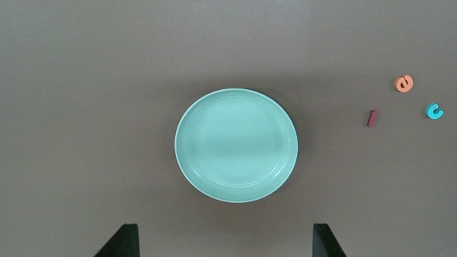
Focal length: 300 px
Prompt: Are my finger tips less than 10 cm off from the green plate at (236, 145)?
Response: Nope

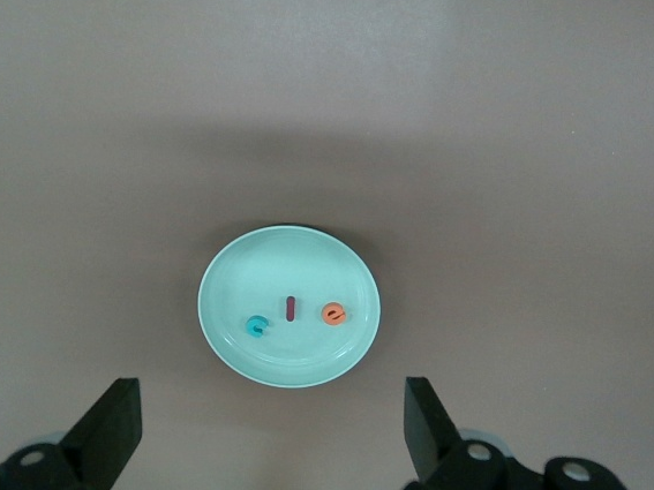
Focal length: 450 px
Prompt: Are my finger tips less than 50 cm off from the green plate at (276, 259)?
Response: Yep

